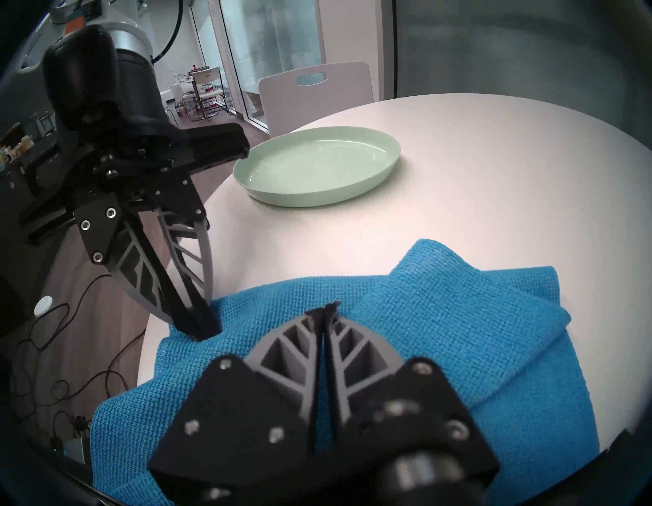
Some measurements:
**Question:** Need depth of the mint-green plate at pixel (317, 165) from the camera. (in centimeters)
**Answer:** The camera is 29.3 cm from the mint-green plate at pixel (317, 165).

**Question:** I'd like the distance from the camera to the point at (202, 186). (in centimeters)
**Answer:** Approximately 211.8 cm.

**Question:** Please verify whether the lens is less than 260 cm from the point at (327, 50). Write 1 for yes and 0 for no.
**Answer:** 1

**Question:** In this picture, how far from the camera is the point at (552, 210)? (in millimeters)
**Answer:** Estimated at 184 mm.

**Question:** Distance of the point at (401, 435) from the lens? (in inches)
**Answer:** 1.9 in from the camera.

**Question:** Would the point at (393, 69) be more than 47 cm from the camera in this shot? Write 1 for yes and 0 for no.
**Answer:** 1

